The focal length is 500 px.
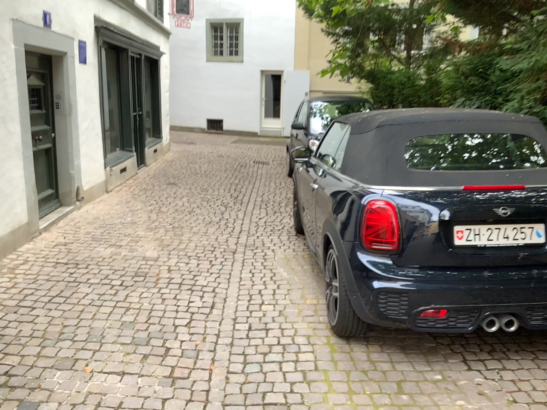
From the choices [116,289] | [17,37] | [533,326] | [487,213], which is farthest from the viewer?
[17,37]

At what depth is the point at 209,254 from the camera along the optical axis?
182 inches

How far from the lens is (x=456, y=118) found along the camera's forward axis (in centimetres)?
297

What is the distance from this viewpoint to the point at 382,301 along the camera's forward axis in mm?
2719

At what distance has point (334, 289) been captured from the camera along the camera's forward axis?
3.25 metres

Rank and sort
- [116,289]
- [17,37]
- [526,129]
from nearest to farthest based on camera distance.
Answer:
[526,129] < [116,289] < [17,37]

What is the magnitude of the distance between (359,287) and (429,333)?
2.01ft

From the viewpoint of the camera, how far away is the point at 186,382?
2.59 meters

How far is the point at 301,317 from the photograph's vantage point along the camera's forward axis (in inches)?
134

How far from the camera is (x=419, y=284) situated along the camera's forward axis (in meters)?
2.65

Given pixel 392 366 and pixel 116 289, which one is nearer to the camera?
pixel 392 366

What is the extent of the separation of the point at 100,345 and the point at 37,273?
1358 millimetres

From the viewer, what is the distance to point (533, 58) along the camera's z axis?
410 cm

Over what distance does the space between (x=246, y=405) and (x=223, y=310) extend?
3.62ft

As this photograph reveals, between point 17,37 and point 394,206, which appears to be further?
point 17,37

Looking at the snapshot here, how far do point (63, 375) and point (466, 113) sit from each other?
8.87 feet

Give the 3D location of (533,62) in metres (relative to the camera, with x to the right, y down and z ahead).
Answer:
(2.15, -1.18, 4.12)

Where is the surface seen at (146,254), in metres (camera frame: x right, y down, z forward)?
(-1.16, 0.46, 4.53)

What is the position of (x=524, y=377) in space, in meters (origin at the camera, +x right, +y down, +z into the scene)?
(1.36, 0.93, 2.69)

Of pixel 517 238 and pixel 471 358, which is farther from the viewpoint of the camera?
pixel 471 358

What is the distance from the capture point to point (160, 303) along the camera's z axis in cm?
351

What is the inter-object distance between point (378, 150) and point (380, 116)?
0.72 feet

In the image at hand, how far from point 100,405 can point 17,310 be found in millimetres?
1256
